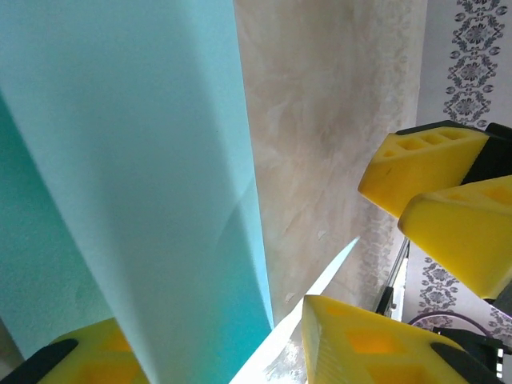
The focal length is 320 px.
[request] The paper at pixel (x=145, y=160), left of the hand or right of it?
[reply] left
